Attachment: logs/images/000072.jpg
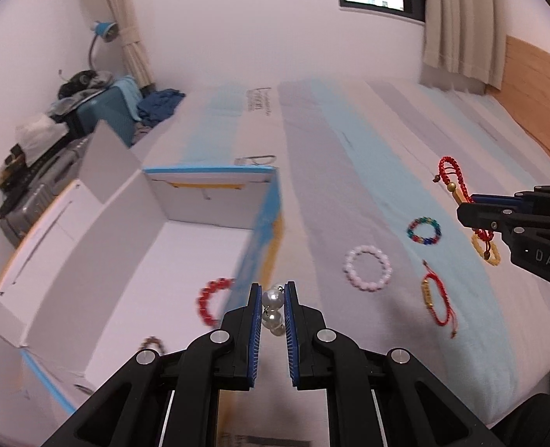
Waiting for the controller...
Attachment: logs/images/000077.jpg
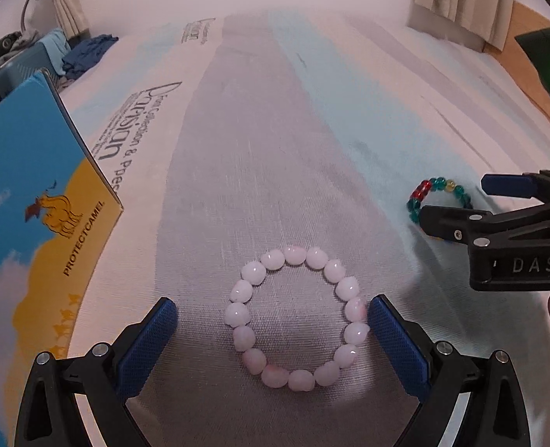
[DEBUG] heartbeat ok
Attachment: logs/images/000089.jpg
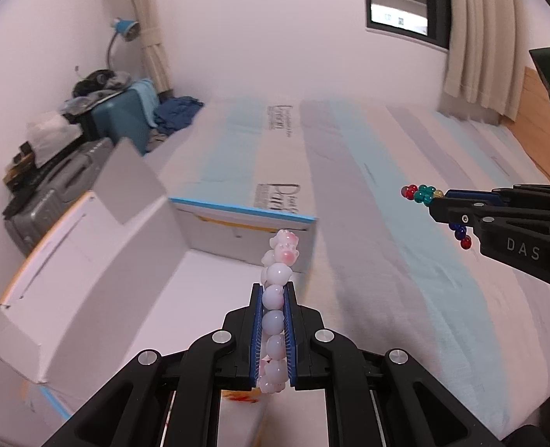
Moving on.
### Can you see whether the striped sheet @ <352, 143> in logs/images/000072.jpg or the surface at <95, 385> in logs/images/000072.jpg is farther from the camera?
the striped sheet @ <352, 143> in logs/images/000072.jpg

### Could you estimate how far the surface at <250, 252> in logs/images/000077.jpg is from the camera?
It's roughly 13.2 cm from the lens.

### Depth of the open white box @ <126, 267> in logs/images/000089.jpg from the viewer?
About 27.5 cm.

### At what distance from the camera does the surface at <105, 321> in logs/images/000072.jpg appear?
About 27.1 cm.

